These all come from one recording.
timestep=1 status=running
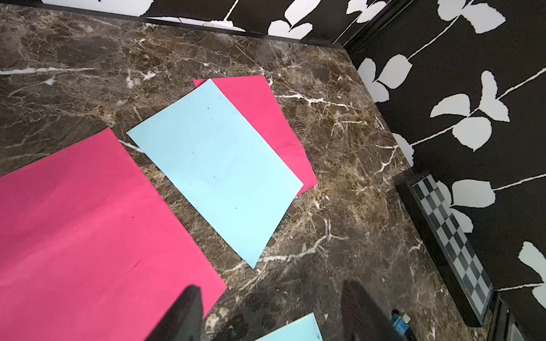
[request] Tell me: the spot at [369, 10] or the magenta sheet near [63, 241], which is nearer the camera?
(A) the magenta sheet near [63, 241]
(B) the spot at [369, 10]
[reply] A
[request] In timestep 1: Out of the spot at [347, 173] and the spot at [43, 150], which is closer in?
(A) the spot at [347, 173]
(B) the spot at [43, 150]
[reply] B
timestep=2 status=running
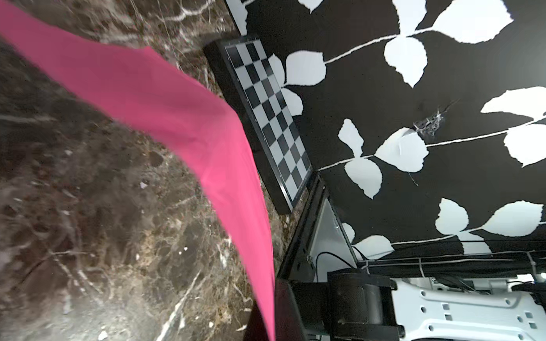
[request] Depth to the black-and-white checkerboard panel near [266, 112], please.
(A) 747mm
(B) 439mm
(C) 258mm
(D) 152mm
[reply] B
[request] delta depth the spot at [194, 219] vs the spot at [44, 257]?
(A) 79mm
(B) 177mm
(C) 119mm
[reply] C
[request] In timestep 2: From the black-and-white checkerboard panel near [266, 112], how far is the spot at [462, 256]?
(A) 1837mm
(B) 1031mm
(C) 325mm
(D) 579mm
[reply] D
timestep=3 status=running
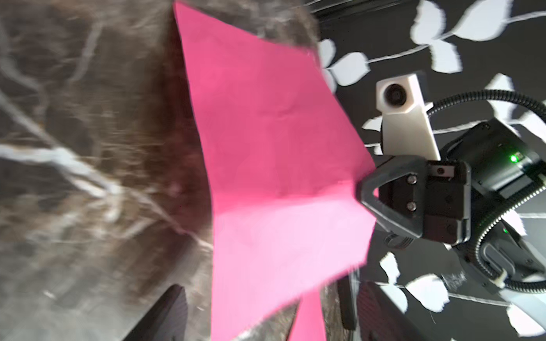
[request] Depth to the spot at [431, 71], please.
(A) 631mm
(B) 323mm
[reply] A
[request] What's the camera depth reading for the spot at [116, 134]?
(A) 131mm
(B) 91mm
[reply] A
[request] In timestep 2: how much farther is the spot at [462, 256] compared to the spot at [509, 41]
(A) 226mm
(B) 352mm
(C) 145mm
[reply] A
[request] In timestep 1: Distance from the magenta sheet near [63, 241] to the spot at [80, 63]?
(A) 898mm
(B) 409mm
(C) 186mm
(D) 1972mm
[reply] C
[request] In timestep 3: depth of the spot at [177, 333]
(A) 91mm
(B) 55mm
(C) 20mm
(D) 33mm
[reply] A
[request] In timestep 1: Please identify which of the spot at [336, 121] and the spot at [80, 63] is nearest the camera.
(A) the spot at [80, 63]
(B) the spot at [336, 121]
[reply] A
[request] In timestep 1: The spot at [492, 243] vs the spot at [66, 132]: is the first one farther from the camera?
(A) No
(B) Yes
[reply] B
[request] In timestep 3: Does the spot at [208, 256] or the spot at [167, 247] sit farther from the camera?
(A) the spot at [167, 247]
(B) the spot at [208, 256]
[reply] B
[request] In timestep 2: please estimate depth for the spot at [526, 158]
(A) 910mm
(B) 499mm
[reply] B
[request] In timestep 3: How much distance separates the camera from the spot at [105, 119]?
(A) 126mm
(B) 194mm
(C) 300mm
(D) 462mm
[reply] A
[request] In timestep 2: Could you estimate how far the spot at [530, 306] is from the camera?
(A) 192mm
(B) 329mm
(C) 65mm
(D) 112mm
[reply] B
